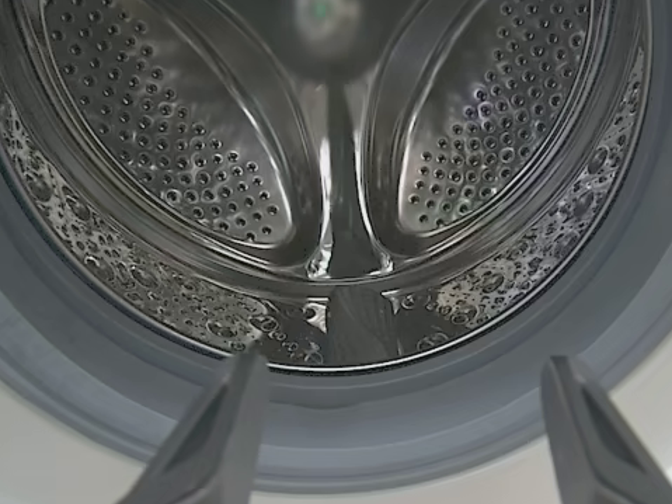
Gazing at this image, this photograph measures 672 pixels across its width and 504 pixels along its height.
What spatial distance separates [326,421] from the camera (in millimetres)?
316

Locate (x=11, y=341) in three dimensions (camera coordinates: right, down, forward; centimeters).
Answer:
(-12.3, 3.5, 27.5)

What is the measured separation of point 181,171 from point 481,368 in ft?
1.196

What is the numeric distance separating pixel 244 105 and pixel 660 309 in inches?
15.30

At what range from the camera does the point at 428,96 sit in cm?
56.8

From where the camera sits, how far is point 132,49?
55.4 cm

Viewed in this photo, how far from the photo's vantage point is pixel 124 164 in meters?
0.595

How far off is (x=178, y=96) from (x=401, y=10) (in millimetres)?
187

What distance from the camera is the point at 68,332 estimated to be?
0.955ft

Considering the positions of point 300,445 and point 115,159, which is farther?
point 115,159

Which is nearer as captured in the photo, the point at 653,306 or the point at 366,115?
the point at 653,306

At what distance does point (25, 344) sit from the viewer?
10.89 inches

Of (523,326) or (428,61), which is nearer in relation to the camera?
(523,326)

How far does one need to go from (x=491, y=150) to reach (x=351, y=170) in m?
0.121

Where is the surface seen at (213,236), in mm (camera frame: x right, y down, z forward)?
(-105, -11, 630)

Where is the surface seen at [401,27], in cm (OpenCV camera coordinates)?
(5.4, -17.4, 54.6)

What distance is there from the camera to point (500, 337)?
32.2 centimetres

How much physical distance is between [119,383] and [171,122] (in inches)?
12.89

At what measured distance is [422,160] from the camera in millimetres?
591

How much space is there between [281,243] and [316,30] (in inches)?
7.44

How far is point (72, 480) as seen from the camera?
1.005 ft
